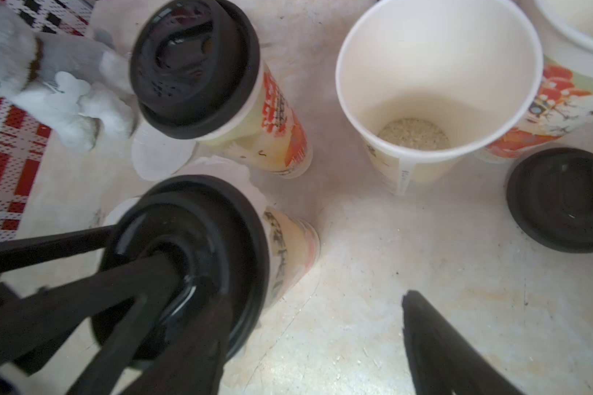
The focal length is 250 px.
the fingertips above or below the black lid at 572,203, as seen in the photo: below
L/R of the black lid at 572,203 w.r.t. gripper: right
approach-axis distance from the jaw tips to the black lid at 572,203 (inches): 4.7
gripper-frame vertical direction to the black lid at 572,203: down
